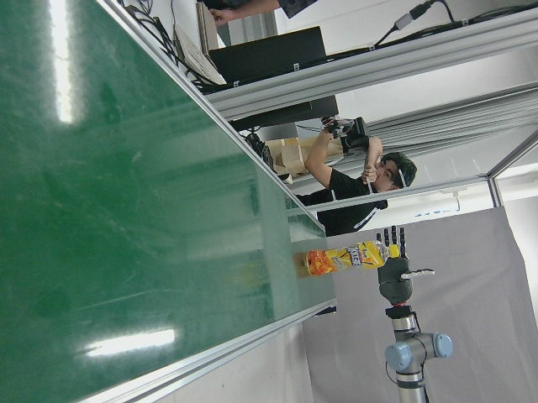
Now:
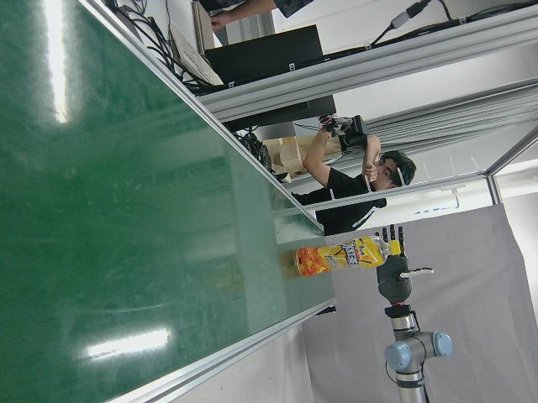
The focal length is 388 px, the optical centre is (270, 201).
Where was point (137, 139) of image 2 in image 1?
[144, 136]
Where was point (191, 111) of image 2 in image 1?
[198, 109]
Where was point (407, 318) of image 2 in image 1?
[407, 319]
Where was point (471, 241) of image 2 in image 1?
[472, 243]
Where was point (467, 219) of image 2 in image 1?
[469, 221]
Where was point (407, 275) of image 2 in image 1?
[408, 276]
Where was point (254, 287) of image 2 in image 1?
[256, 285]
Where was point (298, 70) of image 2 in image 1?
[301, 71]
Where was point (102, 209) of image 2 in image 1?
[110, 203]
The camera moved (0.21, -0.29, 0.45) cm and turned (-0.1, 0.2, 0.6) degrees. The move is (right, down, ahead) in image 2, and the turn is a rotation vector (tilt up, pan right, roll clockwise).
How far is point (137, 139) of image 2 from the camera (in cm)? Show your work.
In image 1: (144, 136)
Lens distortion: small
Corrected for the turn = (144, 136) rotated by (0.1, -0.2, -0.6) degrees = (142, 137)
Disparity in x = 142 - 137 = 5 px, too small to triangulate
Depth: about 29.1 cm
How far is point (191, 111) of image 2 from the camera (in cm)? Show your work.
In image 1: (198, 109)
Lens distortion: small
Corrected for the turn = (198, 109) rotated by (0.1, -0.2, -0.6) degrees = (196, 109)
Disparity in x = 196 - 191 = 5 px, too small to triangulate
Depth: about 41.4 cm
